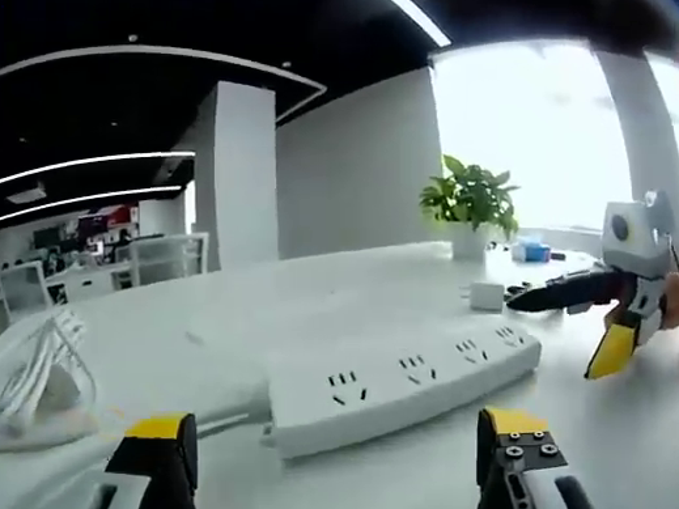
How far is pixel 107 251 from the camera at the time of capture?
10.696 feet

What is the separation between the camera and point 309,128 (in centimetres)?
306.1

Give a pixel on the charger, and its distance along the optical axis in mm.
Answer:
(487, 296), 330 mm

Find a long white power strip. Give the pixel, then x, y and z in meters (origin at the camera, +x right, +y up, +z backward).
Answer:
[403, 380], at (0.036, -0.068, -0.137)

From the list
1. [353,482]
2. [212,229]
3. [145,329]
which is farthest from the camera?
[212,229]

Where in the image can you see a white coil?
(30, 370)

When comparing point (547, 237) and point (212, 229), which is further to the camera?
point (212, 229)

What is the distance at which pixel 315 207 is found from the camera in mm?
3109

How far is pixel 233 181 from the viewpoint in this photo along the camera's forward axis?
2687mm

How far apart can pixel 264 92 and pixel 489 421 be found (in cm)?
349.3

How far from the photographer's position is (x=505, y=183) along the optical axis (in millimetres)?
822

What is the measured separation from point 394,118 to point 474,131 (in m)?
0.779

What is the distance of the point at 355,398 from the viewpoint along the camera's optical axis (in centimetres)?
12.5

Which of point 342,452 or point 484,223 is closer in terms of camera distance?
point 342,452

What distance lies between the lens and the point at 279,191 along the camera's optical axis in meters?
3.460

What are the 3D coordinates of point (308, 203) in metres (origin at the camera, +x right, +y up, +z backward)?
(-0.360, 0.596, -3.174)

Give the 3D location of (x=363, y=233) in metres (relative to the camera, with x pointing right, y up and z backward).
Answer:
(0.237, 0.212, -2.779)

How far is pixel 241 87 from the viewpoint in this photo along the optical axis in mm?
2573

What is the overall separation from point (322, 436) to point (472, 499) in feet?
0.261

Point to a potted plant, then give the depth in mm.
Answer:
[470,207], 823 mm

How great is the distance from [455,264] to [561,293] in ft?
1.727
